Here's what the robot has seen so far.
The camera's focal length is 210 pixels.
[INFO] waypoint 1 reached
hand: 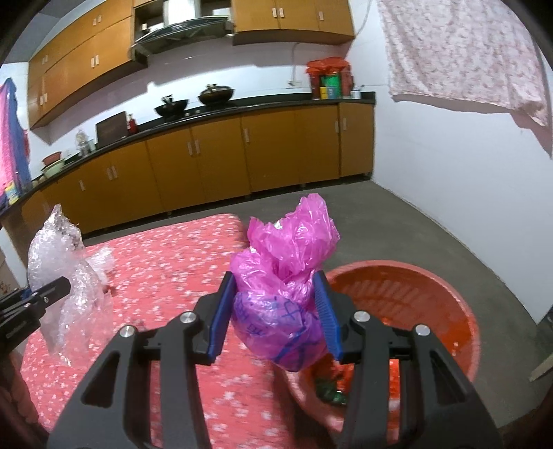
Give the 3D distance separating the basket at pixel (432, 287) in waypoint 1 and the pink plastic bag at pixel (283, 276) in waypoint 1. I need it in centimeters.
29.7 cm

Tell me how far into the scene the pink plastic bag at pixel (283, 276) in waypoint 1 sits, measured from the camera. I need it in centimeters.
11.5 cm

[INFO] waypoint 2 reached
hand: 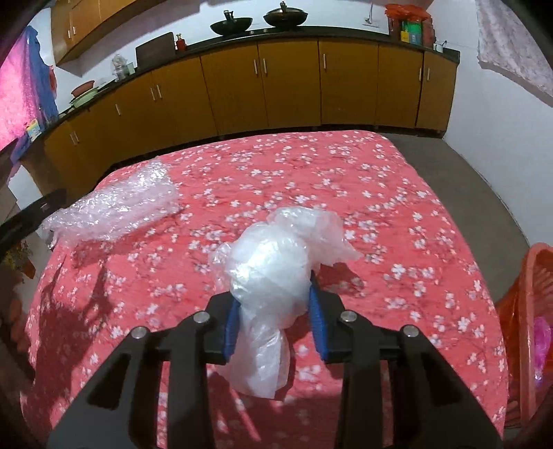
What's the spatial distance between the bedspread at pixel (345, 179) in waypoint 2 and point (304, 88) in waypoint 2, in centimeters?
128.3 cm

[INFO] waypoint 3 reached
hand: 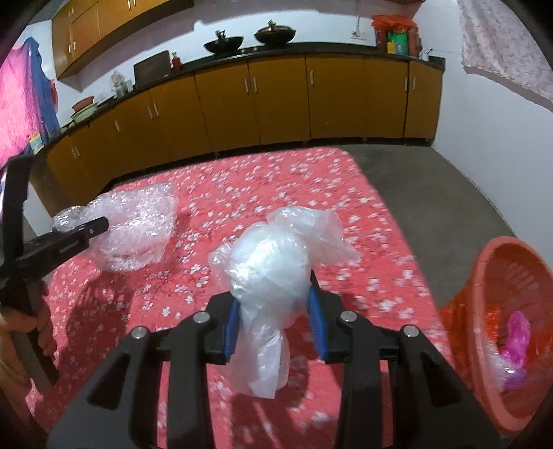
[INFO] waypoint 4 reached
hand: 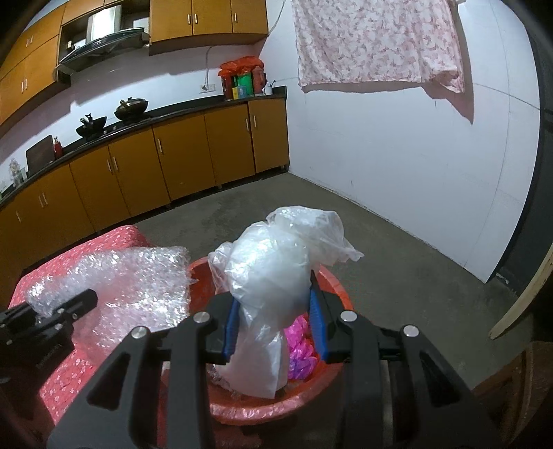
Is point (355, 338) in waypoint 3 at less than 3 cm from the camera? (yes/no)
no

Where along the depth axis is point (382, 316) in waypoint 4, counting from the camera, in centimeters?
70.2 cm

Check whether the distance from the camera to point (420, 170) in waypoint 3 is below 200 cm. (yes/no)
yes

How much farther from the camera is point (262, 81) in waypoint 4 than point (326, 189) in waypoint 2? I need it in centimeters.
152.1 cm

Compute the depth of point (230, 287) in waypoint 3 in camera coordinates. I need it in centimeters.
9.5 cm

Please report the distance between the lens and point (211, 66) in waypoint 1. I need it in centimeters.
152.6 cm

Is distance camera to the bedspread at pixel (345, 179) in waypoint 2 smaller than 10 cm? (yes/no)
no

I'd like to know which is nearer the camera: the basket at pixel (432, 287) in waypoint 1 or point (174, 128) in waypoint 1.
the basket at pixel (432, 287) in waypoint 1

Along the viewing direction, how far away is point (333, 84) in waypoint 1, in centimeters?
162.4 cm

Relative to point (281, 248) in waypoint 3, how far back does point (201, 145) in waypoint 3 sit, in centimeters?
137.9 cm

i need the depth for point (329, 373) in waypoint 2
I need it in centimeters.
9.7 cm

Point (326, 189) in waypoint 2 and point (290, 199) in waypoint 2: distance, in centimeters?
3.9 cm

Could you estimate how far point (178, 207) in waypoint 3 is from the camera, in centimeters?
29.0 cm

